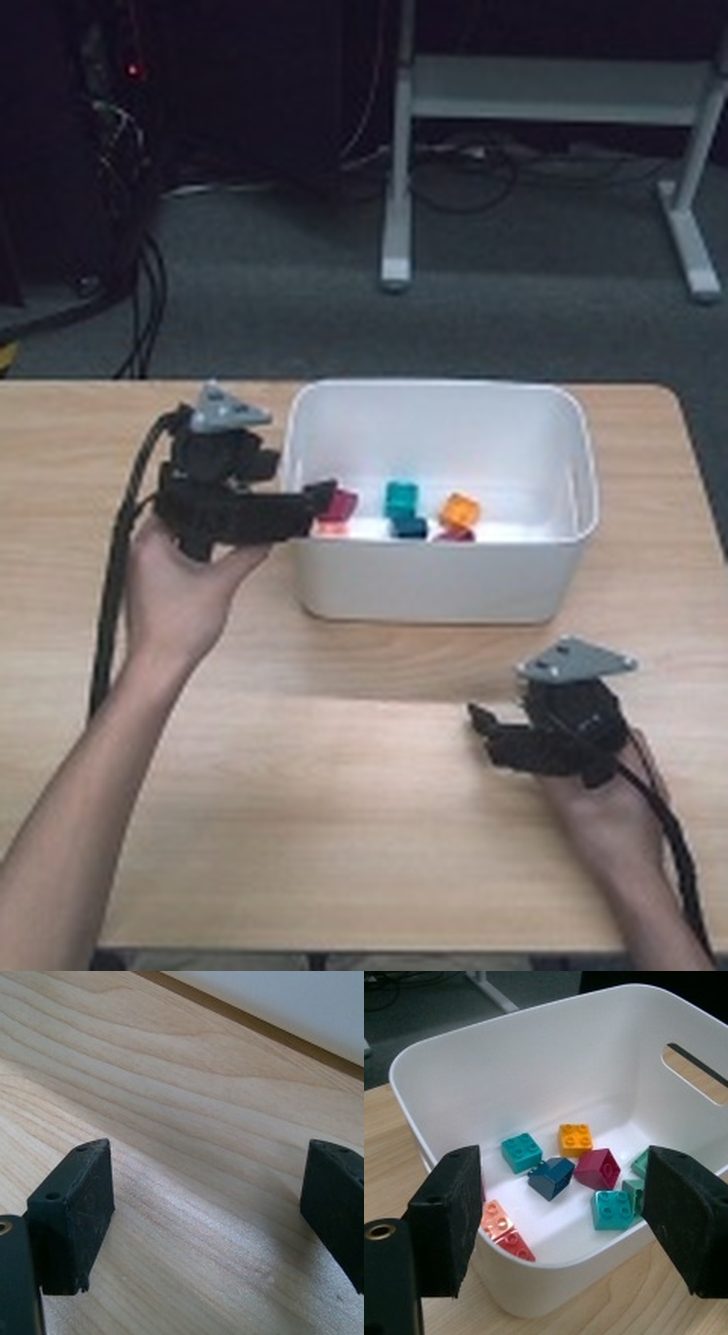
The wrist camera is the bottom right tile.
Let me know whether the dark blue brick at x=551, y=1177 exceeds 3 inches in width. (yes/no)
Answer: No.
At what distance from the camera does the teal brick at x=522, y=1153 appear? Round it.
Answer: About 13 inches.
Tell me if the teal brick at x=522, y=1153 would slide into a 3.1 inches opening without touching the sides. (yes/no)
Answer: Yes.
Along the viewing direction, how far away is the maroon brick at x=598, y=1170? Round it.
Answer: About 12 inches.
